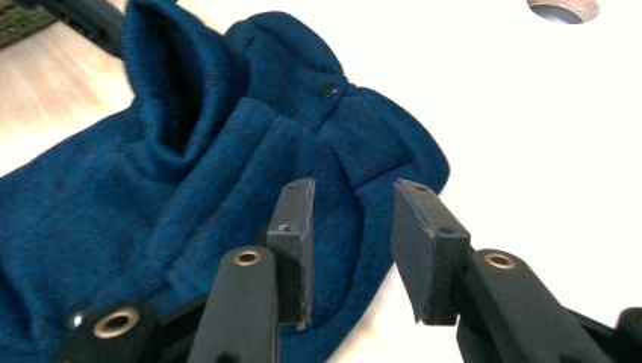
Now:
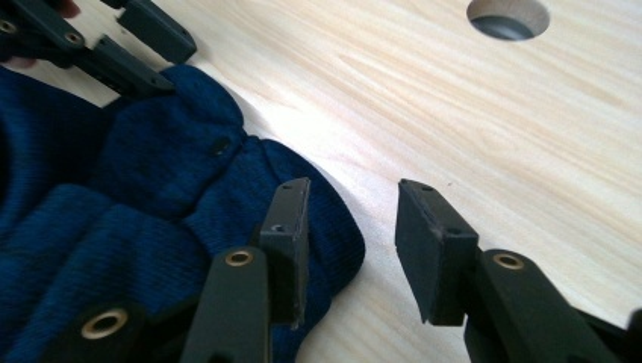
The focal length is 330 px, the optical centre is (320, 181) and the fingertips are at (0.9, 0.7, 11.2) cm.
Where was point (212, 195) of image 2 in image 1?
[331, 128]
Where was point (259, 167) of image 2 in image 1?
[365, 106]
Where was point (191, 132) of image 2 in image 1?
[300, 76]
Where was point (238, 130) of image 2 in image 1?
[342, 78]
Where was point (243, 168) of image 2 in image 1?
[351, 106]
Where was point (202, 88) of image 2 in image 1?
[307, 39]
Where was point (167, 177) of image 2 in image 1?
[292, 111]
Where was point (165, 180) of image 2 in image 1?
[292, 113]
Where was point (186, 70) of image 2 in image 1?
[288, 21]
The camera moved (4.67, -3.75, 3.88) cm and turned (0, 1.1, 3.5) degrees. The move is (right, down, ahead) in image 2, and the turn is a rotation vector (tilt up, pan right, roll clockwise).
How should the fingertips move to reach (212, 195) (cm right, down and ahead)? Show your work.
Match in image 1: (331, 128)
Lens distortion: small
With the camera's turn undone = (331, 128) rotated by (0, -1.1, -3.5) degrees = (321, 128)
Disparity in x = 321 - 212 = 109 px
Pixels from centre = 321 - 320 = 1 px
Depth = (focal length * move right - pixels from centre * move ahead) / disparity = (330 * 4.67 - 1 * 3.88) / 109 = (1541.1 - 3.88) / 109 = 1537.22 / 109 = 14.1 cm
Right of the camera = (x - centre x) * depth / focal length = (212 - 320) * 14.1 / 330 = -4.6 cm
Down from the camera = (y - centre y) * depth / focal length = (195 - 181) * 14.1 / 330 = 0.6 cm
From the fingertips = (right, down, depth) - fingertips = (-4.6, 0.6, 14.1) - (0.9, 0.7, 11.2) = (-5.5, -0.1, 2.9) cm
Between the fingers? no
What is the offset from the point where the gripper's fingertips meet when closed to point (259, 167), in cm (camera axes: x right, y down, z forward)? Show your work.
Match in image 1: (365, 106)
Lens distortion: small
With the camera's turn undone = (365, 106) rotated by (0, -1.1, -3.5) degrees = (354, 104)
Disparity in x = 354 - 259 = 95 px
Pixels from centre = 354 - 320 = 34 px
Depth = (focal length * move right - pixels from centre * move ahead) / disparity = (330 * 4.67 - 34 * 3.88) / 95 = (1541.1 - 131.92) / 95 = 1409.18 / 95 = 14.8 cm
Right of the camera = (x - centre x) * depth / focal length = (259 - 320) * 14.8 / 330 = -2.7 cm
Down from the camera = (y - centre y) * depth / focal length = (167 - 181) * 14.8 / 330 = -0.6 cm
From the fingertips = (right, down, depth) - fingertips = (-2.7, -0.6, 14.8) - (0.9, 0.7, 11.2) = (-3.6, -1.3, 3.6) cm
Between the fingers? no
